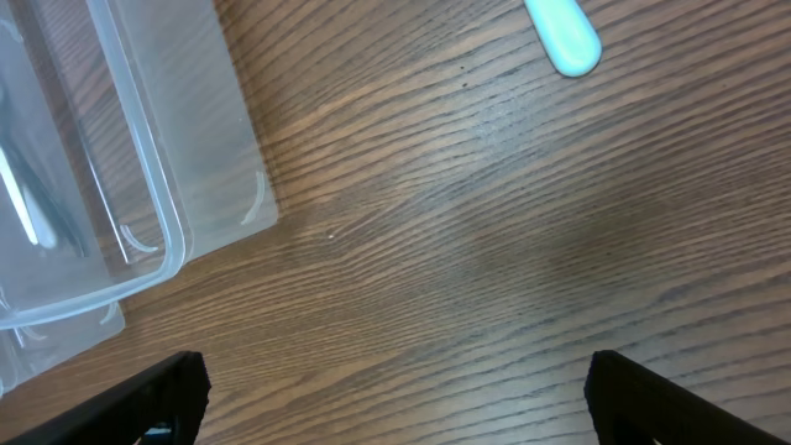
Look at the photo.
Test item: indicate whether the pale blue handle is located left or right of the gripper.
Should be right.
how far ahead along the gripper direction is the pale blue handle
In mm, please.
Around 144 millimeters forward.
